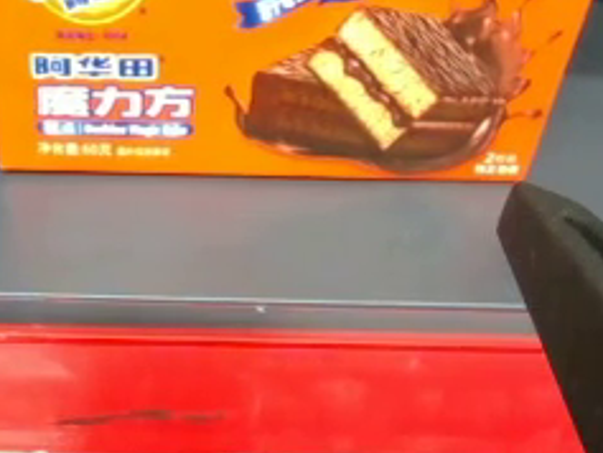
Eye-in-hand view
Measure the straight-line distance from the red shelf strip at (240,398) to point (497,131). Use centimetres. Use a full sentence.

The actual distance between the red shelf strip at (240,398) and point (497,131) is close to 11.8 cm.

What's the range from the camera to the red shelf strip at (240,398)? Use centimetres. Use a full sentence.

The estimated depth of the red shelf strip at (240,398) from the camera is 24.3 cm.

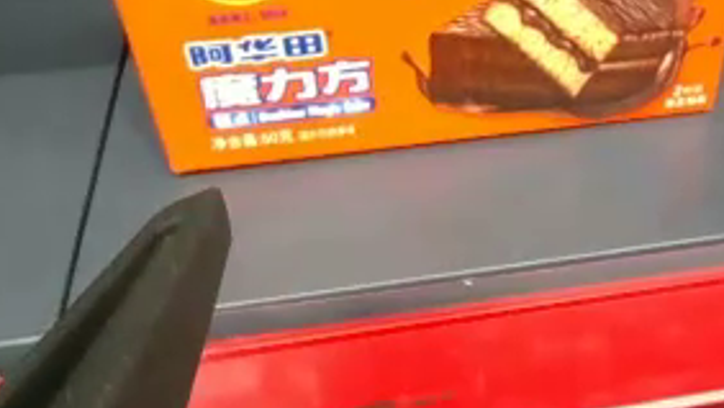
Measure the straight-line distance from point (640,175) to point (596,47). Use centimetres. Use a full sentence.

The actual distance between point (640,175) and point (596,47) is close to 4.1 cm.

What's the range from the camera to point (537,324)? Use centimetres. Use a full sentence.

The estimated depth of point (537,324) from the camera is 22.6 cm.

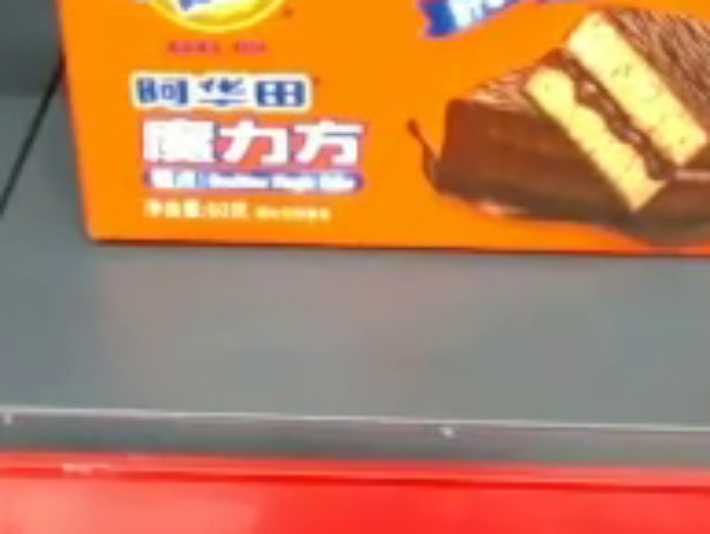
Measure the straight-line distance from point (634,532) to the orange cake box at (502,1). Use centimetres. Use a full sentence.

The actual distance between point (634,532) and the orange cake box at (502,1) is close to 11.0 cm.

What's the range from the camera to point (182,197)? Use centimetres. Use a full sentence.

The estimated depth of point (182,197) from the camera is 27.6 cm.

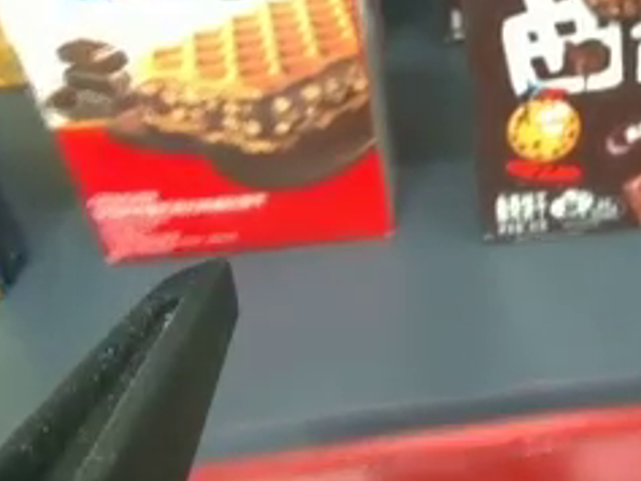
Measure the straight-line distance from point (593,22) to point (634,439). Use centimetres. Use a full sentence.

The actual distance between point (593,22) and point (634,439) is close to 11.6 cm.

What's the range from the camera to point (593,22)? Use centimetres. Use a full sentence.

The estimated depth of point (593,22) from the camera is 24.6 cm.

